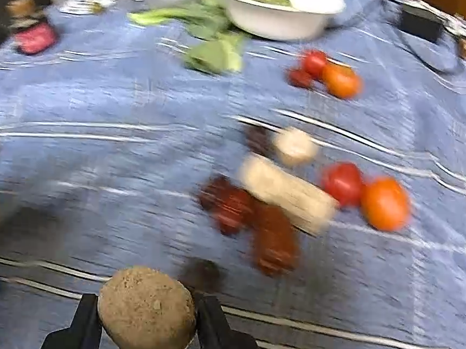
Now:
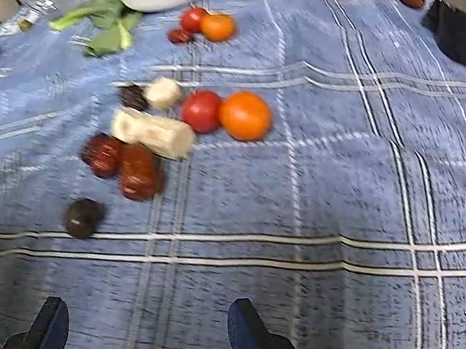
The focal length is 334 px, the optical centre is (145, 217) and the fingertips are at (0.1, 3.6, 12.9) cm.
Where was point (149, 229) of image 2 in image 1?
[277, 312]
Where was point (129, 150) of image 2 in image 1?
[269, 214]
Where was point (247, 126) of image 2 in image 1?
[388, 216]
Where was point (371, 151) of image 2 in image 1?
out of view
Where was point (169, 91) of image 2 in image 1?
[306, 149]
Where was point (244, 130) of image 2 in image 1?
[384, 220]
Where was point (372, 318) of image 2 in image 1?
out of view
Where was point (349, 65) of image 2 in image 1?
[459, 164]
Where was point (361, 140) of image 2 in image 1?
out of view
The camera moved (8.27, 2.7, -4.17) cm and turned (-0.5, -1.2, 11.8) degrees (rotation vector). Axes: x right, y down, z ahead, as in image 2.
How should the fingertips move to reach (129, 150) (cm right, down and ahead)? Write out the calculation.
Match in image 1: (269, 214)
Lens distortion: small
Corrected for the turn = (269, 214) rotated by (0.5, 1.2, -11.8) degrees = (273, 185)
Shift in x = 273 - 129 = 144 px
Pixels from centre = 273 - 145 = 128 px
Depth = (focal length · move right - pixels from centre · move ahead) / shift = (334 · 8.27 - 128 · (-4.17)) / 144 = (2762.18 - (-533.76)) / 144 = 3295.94 / 144 = 22.9 cm
Right of the camera = (x - centre x) · depth / focal length = (129 - 145) · 22.9 / 334 = -1.1 cm
Down from the camera = (y - centre y) · depth / focal length = (150 - 217) · 22.9 / 334 = -4.6 cm
From the fingertips = (right, down, depth) - fingertips = (-1.1, -4.6, 22.9) - (0.1, 3.6, 12.9) = (-1.2, -8.2, 10.0) cm
Is that point where the fingertips would close? no
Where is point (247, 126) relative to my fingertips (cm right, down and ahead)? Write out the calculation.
Match in image 1: (388, 216)
Lens distortion: too large to triangulate
Depth ≈ 20.0 cm
Right of the camera ≈ 6.5 cm
Down from the camera ≈ -5.7 cm
From the fingertips = (right, down, depth) - fingertips = (6.5, -5.7, 20.0) - (0.1, 3.6, 12.9) = (6.4, -9.3, 7.1) cm
Is that point where the fingertips would close? no
